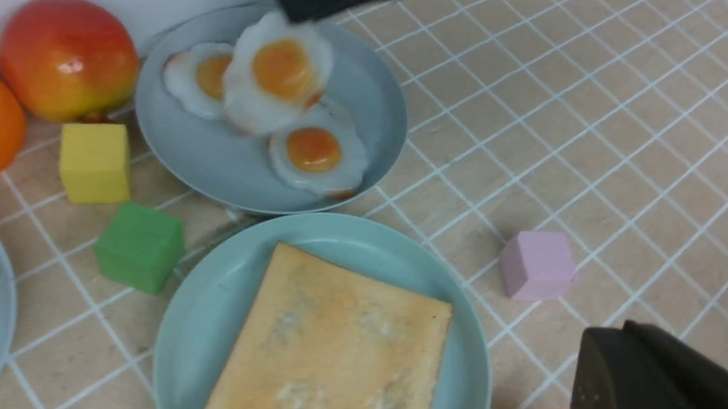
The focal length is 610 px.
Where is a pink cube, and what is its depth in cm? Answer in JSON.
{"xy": [537, 260], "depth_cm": 39.1}
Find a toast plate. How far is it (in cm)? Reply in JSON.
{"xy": [343, 238], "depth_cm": 39.8}
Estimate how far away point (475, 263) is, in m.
0.42
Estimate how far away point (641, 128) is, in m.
0.53
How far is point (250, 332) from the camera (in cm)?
34.3
